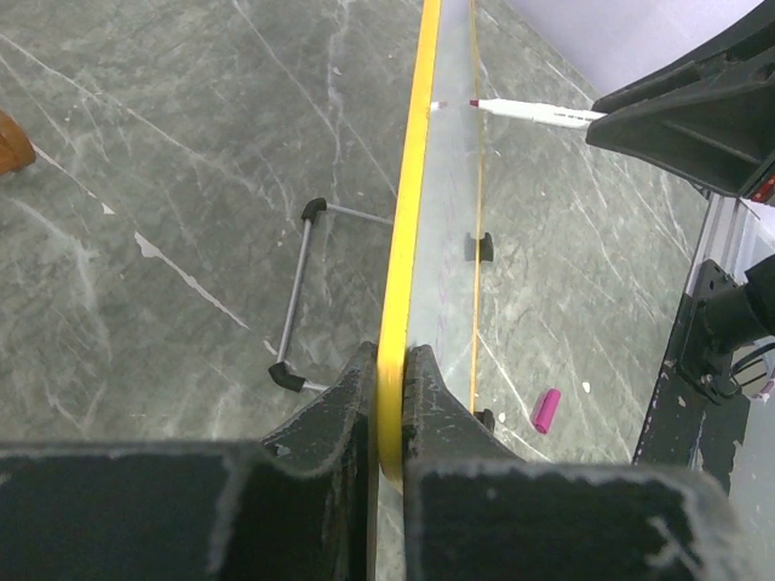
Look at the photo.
In the gripper's forward direction, the gap from the tips to the white marker @ 555,115 measures 159mm.
With respect to the gripper tips, the lateral displacement of the white marker @ 555,115 is 74mm right.
